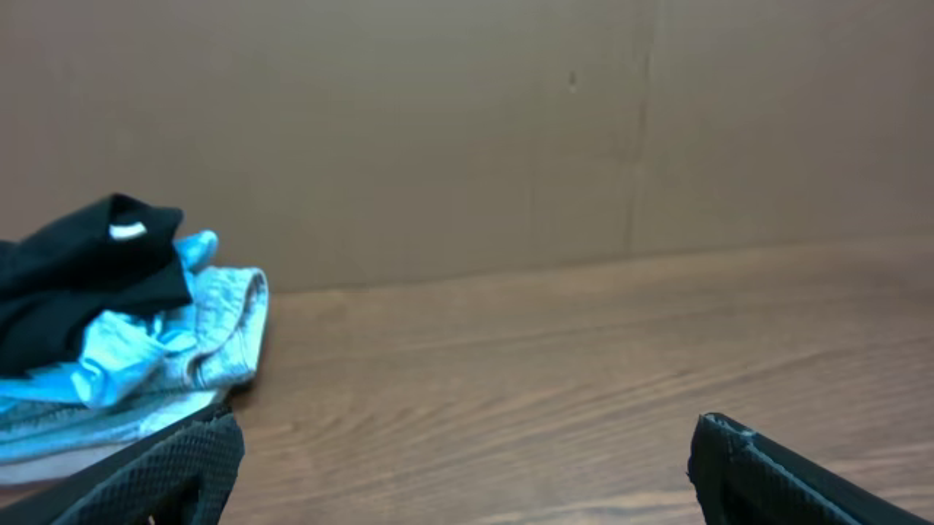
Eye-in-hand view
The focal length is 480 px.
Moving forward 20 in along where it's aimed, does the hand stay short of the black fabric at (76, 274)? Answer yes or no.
no
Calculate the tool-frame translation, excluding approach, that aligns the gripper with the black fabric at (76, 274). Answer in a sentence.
Aligning the claw with the black fabric at (76, 274) in the end effector's frame takes 309 mm left and 98 mm down.
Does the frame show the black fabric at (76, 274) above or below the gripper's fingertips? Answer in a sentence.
The black fabric at (76, 274) appears above the gripper's fingertips in the frame.
